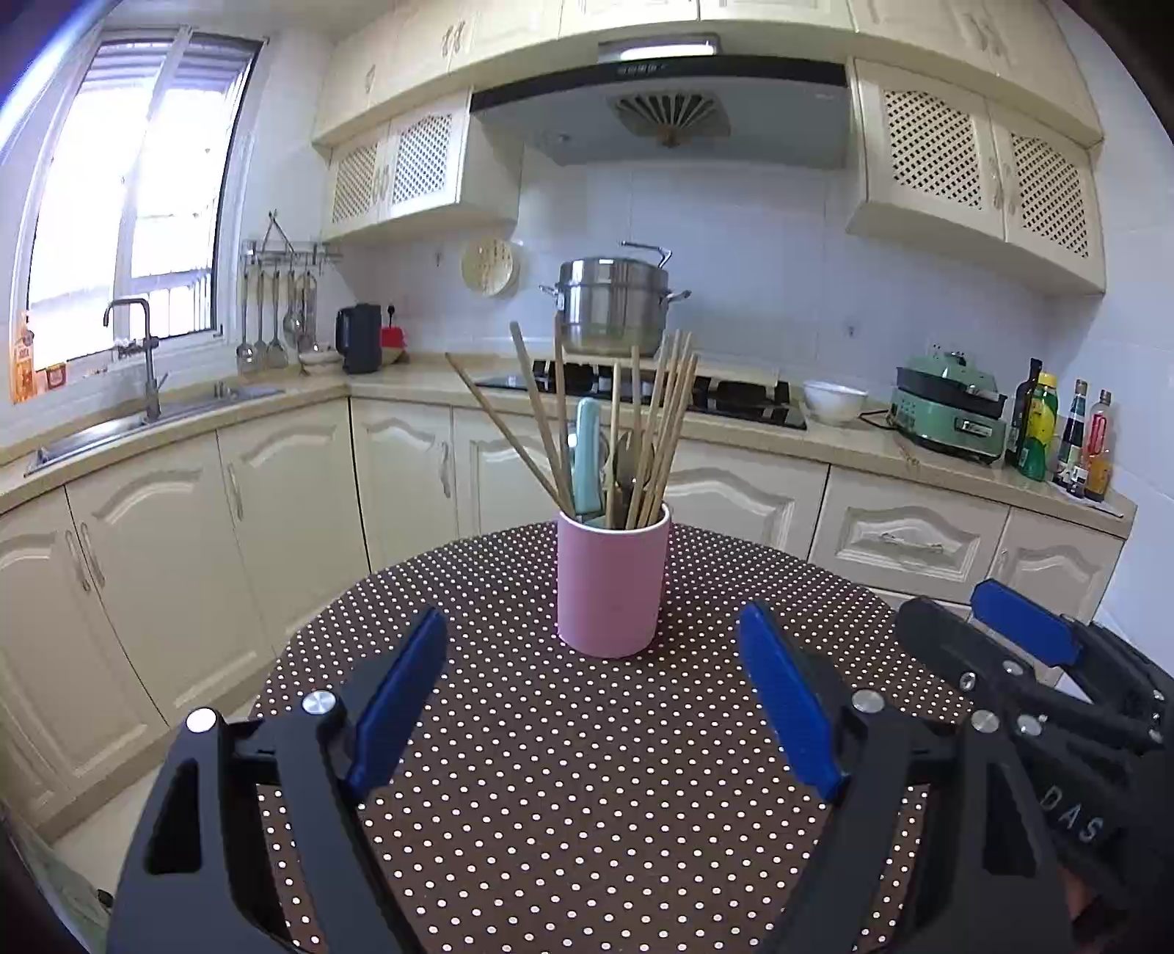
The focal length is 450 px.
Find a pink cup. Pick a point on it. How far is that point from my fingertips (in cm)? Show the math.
Where the fingertips would meet: pixel (589, 608), depth ≈ 13.1 cm
Pink cup: pixel (609, 571), depth ≈ 30.1 cm
Forward = object depth − fingertip depth = 30.1 − 13.1 = 17.0 cm
Right of the fingertips ≈ 1.3 cm
Down from the fingertips ≈ 1.9 cm
Total distance = √(forward² + right² + down²) = √(17.0² + 1.3² + 1.9²) = 17.2 cm
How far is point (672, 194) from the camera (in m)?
1.155
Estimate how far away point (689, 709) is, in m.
0.277
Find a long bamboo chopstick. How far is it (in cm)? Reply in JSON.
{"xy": [544, 422], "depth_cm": 33.0}
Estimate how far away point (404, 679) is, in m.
0.088
